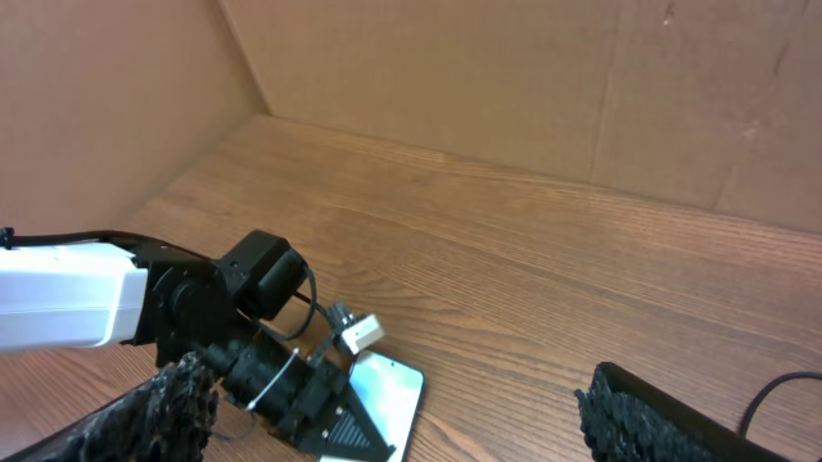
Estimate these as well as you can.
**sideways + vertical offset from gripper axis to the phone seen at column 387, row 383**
2.1 centimetres to the left; 23.1 centimetres down

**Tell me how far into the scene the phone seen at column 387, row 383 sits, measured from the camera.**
40.2 centimetres

